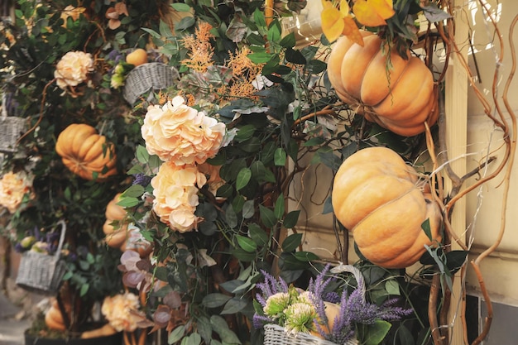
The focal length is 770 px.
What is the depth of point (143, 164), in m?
2.083
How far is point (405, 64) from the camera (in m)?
1.721
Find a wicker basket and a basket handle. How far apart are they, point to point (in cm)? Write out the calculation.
Wicker basket: at (42, 269), depth ~ 280.2 cm
Basket handle: at (60, 237), depth ~ 286.4 cm
Difference in the image plane ~ 12.0 cm
Depth difference = 286.4 - 280.2 = 6.2 cm
Straight-line distance = sqrt(difference in the image plane**2 + depth difference**2) = sqrt(12.0**2 + 6.2**2) = 13.5 cm
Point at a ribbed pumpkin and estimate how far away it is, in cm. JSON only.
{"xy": [384, 207], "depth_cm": 167.2}
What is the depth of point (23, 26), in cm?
274.2
